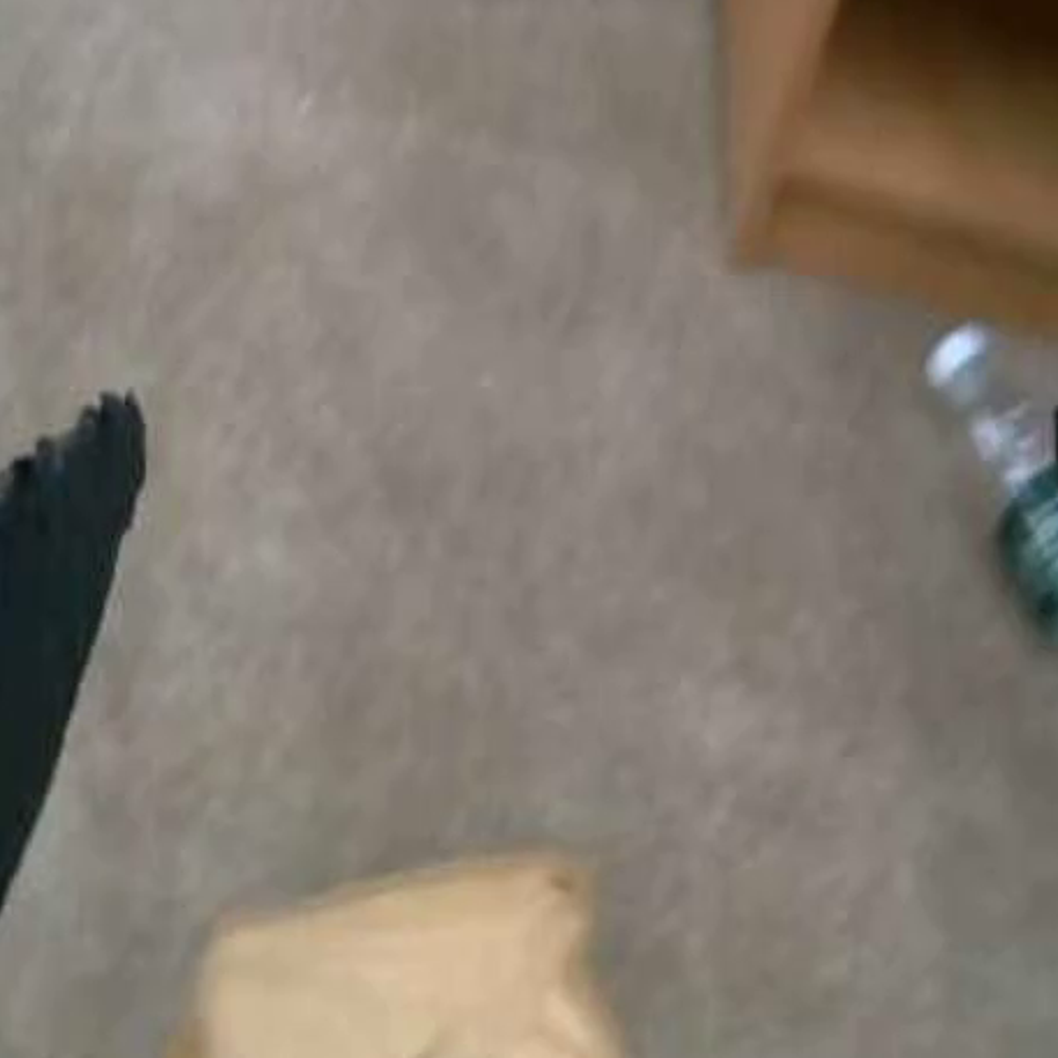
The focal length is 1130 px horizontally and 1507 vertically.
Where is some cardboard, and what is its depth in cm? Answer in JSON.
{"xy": [408, 1022], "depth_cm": 38.4}
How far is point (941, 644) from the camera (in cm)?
60.8
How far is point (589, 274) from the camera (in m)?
0.707
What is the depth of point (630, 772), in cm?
53.1
